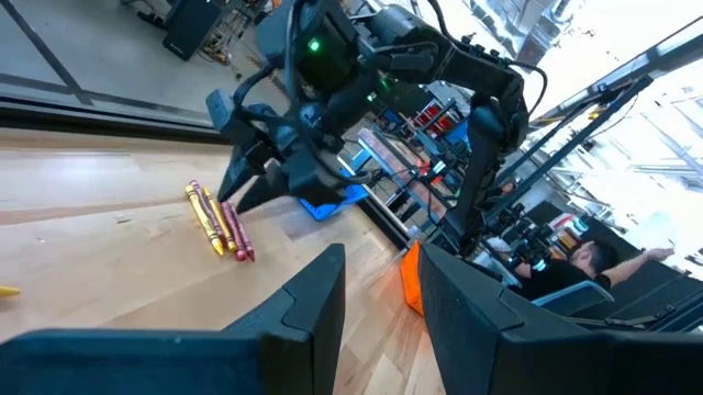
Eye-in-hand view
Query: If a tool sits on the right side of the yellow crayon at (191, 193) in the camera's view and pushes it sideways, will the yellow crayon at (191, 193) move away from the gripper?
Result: yes
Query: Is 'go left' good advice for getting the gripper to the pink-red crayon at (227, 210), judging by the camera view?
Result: yes
